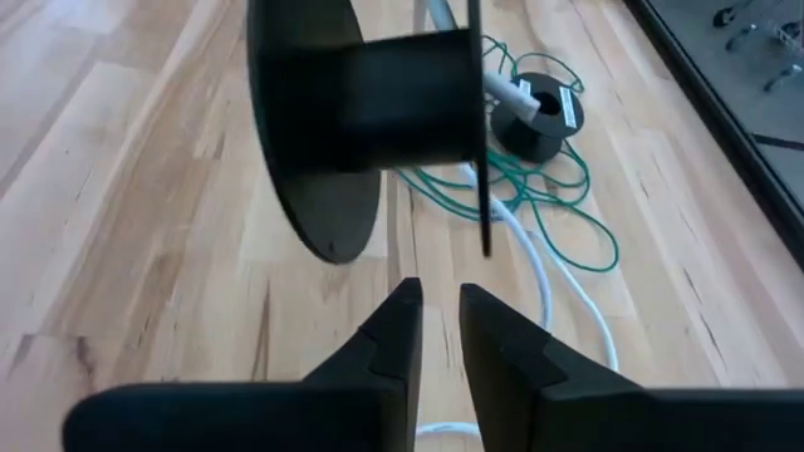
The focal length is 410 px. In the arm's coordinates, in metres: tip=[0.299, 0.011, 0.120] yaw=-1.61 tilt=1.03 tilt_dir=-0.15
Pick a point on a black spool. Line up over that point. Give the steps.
Black spool: at (364, 107)
Spot straight below the gripper: (379, 414)
Gap right in the picture ~ -0.028 m
Gap up in the picture ~ 0.014 m
Picture right, in the arm's axes = (cos(yaw), sin(yaw)) = (cos(-1.61), sin(-1.61)) = (-0.039, -0.999)
Picture up, in the arm's axes = (-sin(yaw), cos(yaw)) = (0.999, -0.039)
Move = gap right * picture right + gap up * picture up = -0.028 * (-0.039, -0.999) + 0.014 * (0.999, -0.039) = (0.015, 0.027) m
Target = tip + move = (0.299, 0.011) + (0.015, 0.027) = (0.314, 0.038) m
Length of the move = sqrt(0.015**2 + 0.027**2) = 0.031 m
Lined up before the move (within 0.02 m)? 0.031 >= 0.02, so no
